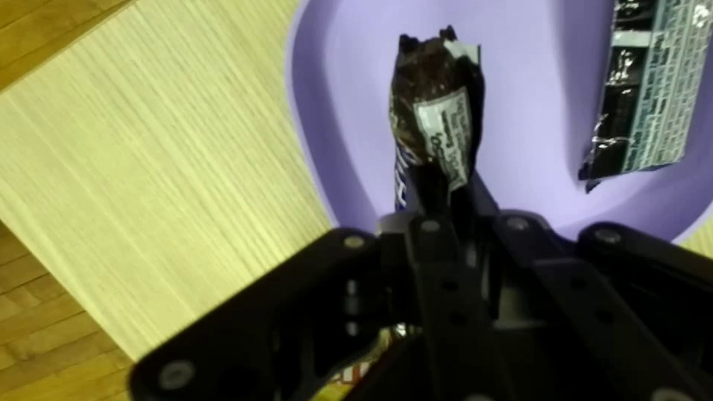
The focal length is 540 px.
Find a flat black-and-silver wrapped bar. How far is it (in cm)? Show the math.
Location: (667, 44)
Endpoints: (612, 26), (708, 44)
Size in the image = sqrt((708 - 612)^2 + (44 - 26)^2) = 98 px
Actual size ≈ 3.6 cm
Distance = focal length * actual size / size in the image = 540 * 3.6 / 98 = 19.8 cm
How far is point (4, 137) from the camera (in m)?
0.275
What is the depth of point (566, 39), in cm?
24.5
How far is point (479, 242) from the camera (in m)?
0.134
